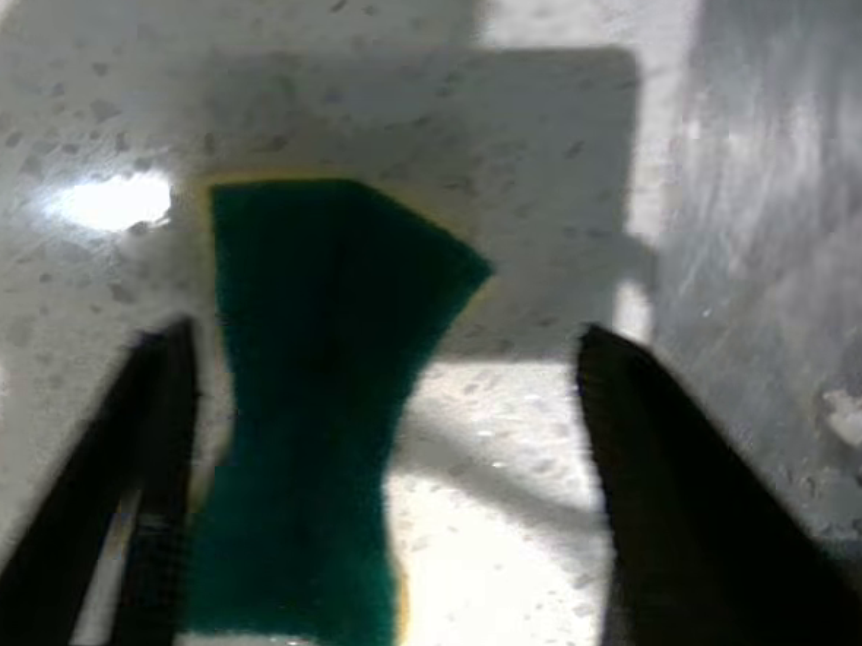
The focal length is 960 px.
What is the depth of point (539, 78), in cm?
16.3
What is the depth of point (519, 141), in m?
0.168
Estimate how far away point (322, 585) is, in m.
0.180
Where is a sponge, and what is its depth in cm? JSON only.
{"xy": [349, 279], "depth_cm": 16.7}
